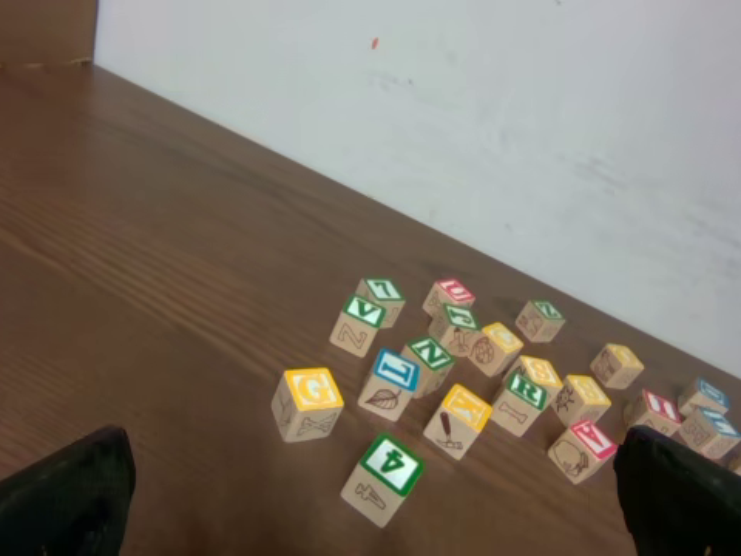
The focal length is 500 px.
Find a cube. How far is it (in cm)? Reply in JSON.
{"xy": [307, 402], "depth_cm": 28.3}
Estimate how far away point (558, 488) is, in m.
0.343
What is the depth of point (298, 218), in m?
0.519
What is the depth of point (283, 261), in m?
0.445
